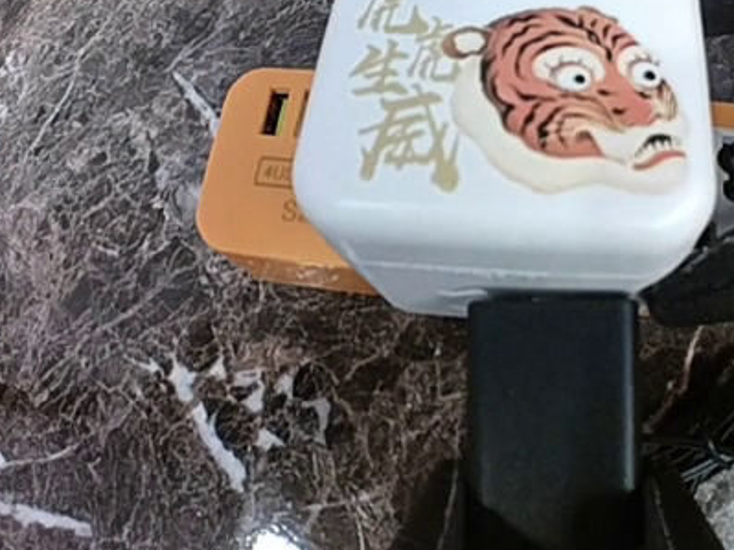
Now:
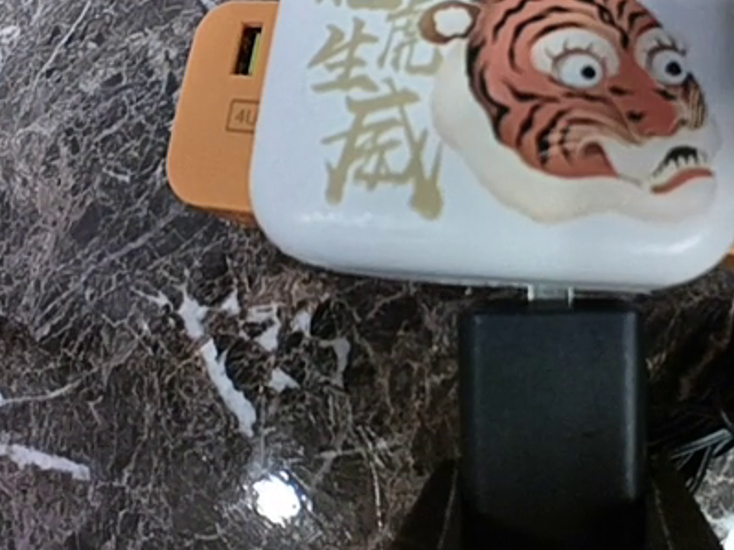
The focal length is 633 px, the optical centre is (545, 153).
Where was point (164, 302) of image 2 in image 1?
[155, 369]
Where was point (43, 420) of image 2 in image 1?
[45, 481]
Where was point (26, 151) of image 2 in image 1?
[18, 226]
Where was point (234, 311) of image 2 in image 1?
[221, 376]
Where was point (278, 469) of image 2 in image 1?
[269, 523]
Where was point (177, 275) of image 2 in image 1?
[166, 343]
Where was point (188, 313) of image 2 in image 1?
[178, 379]
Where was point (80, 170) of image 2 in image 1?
[70, 244]
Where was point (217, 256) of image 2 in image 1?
[203, 325]
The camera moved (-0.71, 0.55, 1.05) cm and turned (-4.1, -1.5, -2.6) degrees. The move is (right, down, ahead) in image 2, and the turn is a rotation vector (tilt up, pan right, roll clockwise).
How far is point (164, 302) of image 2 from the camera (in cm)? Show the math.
In image 1: (155, 369)
Lens distortion: too large to triangulate
Depth by eye ≈ 14.1 cm
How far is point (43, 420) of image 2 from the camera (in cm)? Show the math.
In image 1: (45, 481)
Lens distortion: too large to triangulate
Depth by eye ≈ 12.6 cm
